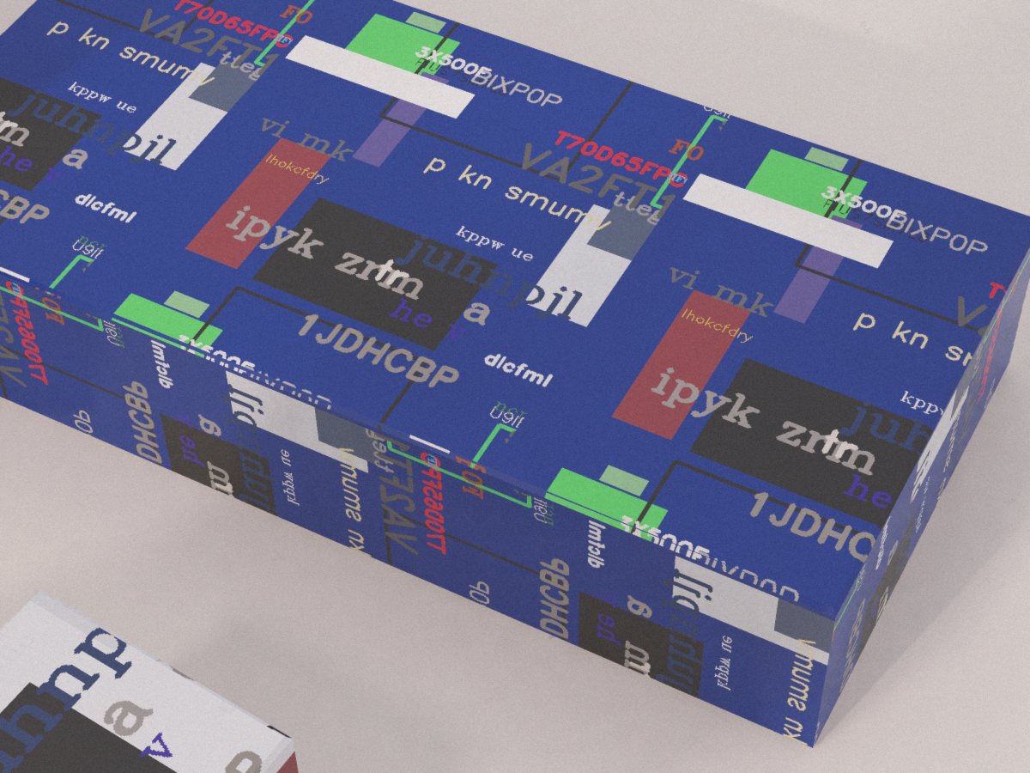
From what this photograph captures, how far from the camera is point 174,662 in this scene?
360mm

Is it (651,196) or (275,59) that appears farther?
(275,59)

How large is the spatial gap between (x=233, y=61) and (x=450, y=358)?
83mm

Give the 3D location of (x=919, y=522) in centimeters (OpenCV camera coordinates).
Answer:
(6.7, 2.3, 36.6)

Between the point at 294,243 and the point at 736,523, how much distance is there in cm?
9.2

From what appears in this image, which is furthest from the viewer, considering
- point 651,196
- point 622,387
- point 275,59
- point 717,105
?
point 717,105

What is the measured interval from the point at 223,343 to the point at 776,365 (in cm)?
8.9

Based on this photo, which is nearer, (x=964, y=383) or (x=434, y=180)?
(x=964, y=383)

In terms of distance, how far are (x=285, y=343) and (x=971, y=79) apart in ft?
0.56

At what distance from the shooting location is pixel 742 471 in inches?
13.23

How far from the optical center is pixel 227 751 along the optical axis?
30.3cm

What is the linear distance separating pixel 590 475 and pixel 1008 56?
0.17m

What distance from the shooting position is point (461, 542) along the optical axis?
1.163 feet

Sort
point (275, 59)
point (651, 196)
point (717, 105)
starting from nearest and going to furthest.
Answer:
point (651, 196)
point (275, 59)
point (717, 105)

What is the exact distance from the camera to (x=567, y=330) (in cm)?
35.5

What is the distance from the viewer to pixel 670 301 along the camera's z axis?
14.14 inches

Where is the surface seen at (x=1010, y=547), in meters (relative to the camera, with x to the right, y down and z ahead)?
(0.084, 0.027, 0.373)

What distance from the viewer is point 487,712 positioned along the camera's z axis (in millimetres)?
353

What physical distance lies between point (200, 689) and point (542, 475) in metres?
0.06

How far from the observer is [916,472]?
34.1cm

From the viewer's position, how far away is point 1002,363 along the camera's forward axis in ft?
1.28

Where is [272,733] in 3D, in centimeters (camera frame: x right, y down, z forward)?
(-3.4, 4.8, 30.4)

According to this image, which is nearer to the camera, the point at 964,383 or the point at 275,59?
the point at 964,383
